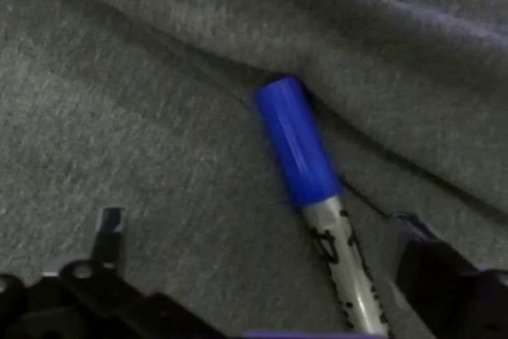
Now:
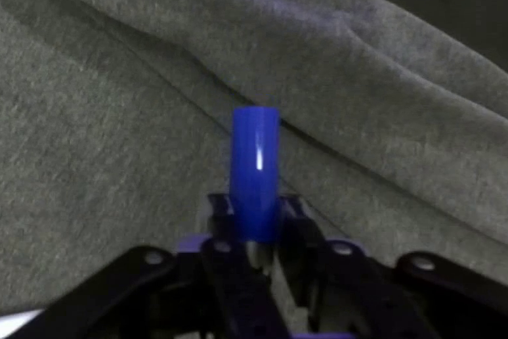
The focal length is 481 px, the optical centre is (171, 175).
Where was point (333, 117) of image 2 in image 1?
[507, 177]
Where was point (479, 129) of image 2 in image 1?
out of view
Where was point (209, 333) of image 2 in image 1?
on the gripper
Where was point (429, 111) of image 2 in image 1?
out of view
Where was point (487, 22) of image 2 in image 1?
out of view
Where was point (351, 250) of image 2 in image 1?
on the gripper
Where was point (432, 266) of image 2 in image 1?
on the gripper
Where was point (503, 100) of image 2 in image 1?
out of view
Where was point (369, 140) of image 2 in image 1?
out of view
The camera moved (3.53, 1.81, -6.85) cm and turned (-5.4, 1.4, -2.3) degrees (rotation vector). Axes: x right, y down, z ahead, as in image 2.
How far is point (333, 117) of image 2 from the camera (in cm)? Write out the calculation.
Match in image 1: (507, 177)
Lens distortion: small
With the camera's turn undone = (507, 177) rotated by (5.4, -1.4, 2.3) degrees = (491, 145)
Shift in x = 491 - 333 = 158 px
Pixels from centre = 491 - 171 = 320 px
Depth = (focal length × move right - pixels from centre × move ahead) / shift = (481 × 3.53 - 320 × (-6.85)) / 158 = (1697.93 - (-2192)) / 158 = 3889.93 / 158 = 24.6 cm
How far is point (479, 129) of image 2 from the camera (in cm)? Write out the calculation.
Match in image 1: out of view, so can't triangulate
Estimated depth ≈ 24.9 cm
